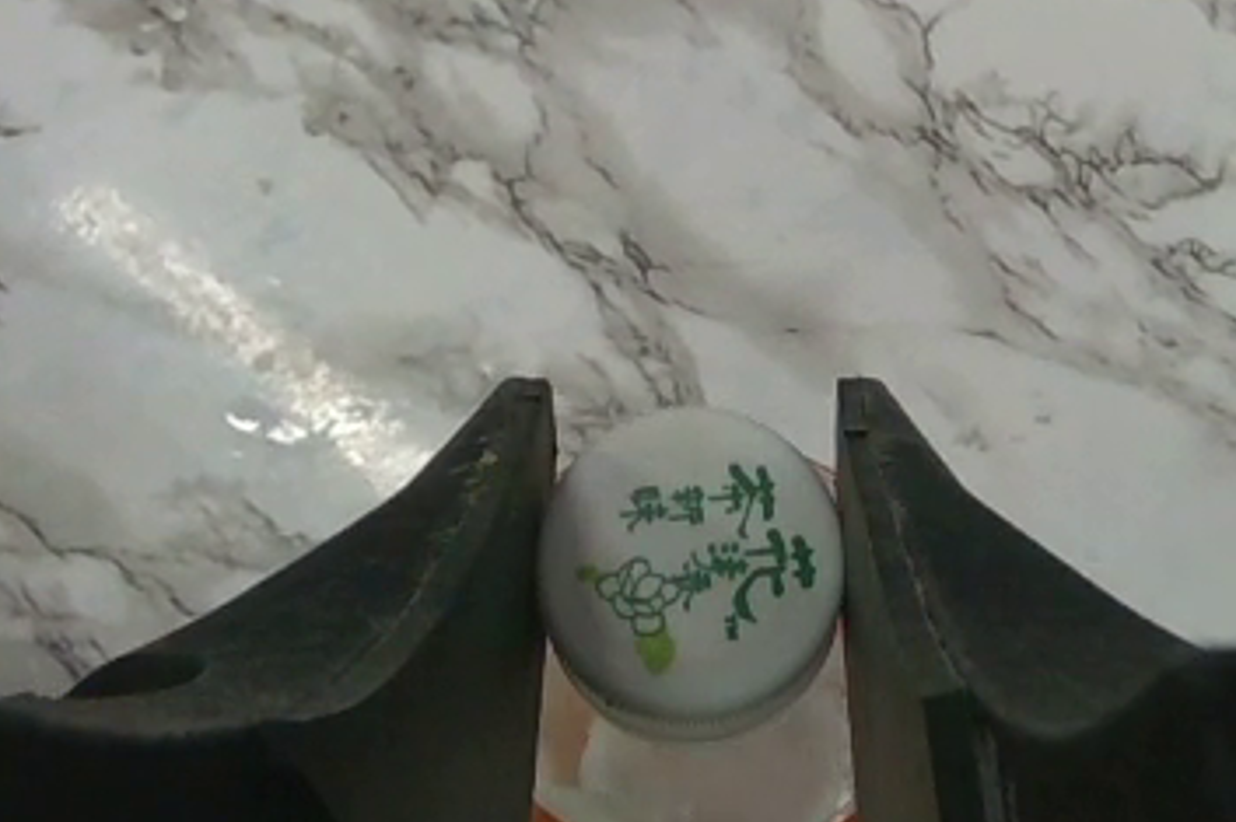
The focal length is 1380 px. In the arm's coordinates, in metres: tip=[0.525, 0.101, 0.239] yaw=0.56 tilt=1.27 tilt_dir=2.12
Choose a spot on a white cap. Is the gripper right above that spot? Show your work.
White cap: at (688, 568)
Going straight down, the gripper lands at: (699, 416)
Gap right in the image ≈ -0.001 m
Gap up in the image ≈ -0.019 m
Image right, in the arm's axes = (cos(yaw), sin(yaw)) = (cos(0.56), sin(0.56)) = (0.847, 0.531)
Image up, in the arm's axes = (-sin(yaw), cos(yaw)) = (-0.531, 0.847)
Move = gap right × image right + gap up × image up = -0.001 × (0.847, 0.531) + (-0.019) × (-0.531, 0.847) = (0.009, -0.017) m
Target = tip + move = (0.525, 0.101) + (0.009, -0.017) = (0.534, 0.084) m
Length of the move = √(0.009² + (-0.017)²) = 0.019 m
Lined up (within 0.02 m)? 0.019 < 0.02, so yes
